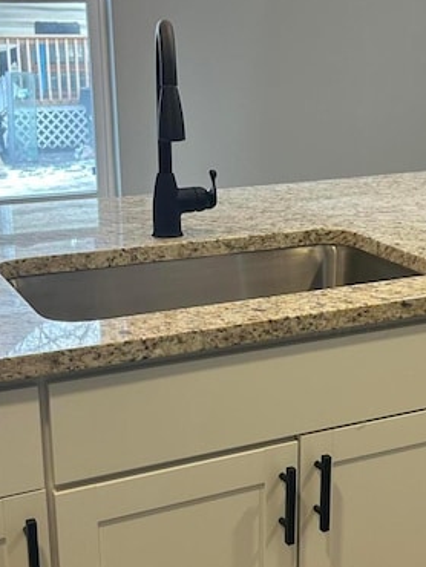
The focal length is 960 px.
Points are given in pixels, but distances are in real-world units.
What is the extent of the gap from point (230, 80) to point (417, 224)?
235 cm

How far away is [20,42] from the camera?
3.96 m

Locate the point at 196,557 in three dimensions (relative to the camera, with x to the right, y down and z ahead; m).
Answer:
(-0.02, 0.42, 1.47)

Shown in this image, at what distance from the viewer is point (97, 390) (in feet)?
4.38

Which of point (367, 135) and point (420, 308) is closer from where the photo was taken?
point (420, 308)

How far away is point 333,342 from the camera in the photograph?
1.48 meters

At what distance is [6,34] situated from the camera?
3.94 meters

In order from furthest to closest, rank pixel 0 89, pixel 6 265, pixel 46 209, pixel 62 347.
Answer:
1. pixel 0 89
2. pixel 46 209
3. pixel 6 265
4. pixel 62 347

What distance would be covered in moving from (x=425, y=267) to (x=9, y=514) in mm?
820

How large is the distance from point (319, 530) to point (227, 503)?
181 mm

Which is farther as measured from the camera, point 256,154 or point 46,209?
point 256,154

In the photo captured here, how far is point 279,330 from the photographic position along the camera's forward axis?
140cm

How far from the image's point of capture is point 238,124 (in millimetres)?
4233

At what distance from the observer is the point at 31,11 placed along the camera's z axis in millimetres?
3948

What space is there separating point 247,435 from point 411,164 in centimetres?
342

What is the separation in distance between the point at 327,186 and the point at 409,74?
2294 mm

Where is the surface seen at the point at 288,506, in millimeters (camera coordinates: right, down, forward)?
(120, 353, 1508)

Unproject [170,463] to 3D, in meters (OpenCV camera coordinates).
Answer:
(-0.06, 0.27, 1.42)

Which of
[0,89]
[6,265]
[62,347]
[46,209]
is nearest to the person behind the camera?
[62,347]

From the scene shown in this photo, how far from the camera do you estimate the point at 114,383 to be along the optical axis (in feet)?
4.40

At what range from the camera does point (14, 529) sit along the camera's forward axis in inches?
53.0

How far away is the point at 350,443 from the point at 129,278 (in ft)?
1.88
